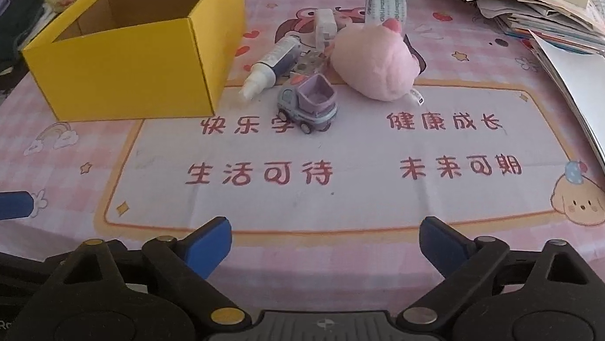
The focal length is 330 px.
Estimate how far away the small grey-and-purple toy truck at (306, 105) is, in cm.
31.8
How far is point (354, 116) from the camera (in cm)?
34.6
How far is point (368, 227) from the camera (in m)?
0.258
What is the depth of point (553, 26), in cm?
46.4
